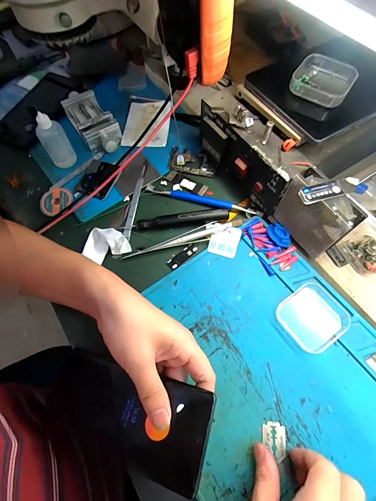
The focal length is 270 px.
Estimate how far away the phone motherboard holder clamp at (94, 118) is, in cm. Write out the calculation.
Edges: (71, 92), (114, 151)
Actual size parallel to the image plane ≈ 11.8 cm
Size in the image = √((114 - 71)² + (151 - 92)²) = 73 px
Distance from the camera = focal length × actual size / size in the image = 270 × 11.8 / 73 = 43.6 cm
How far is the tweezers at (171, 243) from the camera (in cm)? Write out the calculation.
Edges: (121, 259), (231, 222)
Actual size parallel to the image plane ≈ 15.1 cm
Size in the image = √((231 - 121)² + (259 - 222)²) = 116 px
Distance from the camera = focal length × actual size / size in the image = 270 × 15.1 / 116 = 35.1 cm
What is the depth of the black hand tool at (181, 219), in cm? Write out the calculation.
Edges: (133, 226), (228, 213)
Actual size parallel to the image plane ≈ 12.9 cm
Size in the image = √((228 - 133)² + (226 - 213)²) = 96 px
Distance from the camera = focal length × actual size / size in the image = 270 × 12.9 / 96 = 36.3 cm
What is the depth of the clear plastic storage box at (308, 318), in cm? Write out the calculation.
Edges: (290, 294), (334, 342)
Actual size parallel to the image plane ≈ 7.4 cm
Size in the image = √((334 - 290)² + (342 - 294)²) = 65 px
Distance from the camera = focal length × actual size / size in the image = 270 × 7.4 / 65 = 30.7 cm
